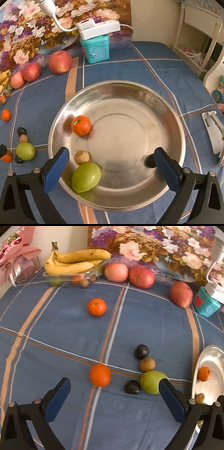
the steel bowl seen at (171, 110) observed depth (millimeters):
168
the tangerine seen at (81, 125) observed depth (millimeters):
168
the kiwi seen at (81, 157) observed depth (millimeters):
149
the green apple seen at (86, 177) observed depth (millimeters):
120
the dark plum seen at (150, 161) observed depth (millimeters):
145
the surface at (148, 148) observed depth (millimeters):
169
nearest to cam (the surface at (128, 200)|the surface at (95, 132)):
surface at (128, 200)
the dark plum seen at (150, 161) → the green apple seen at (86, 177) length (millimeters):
99
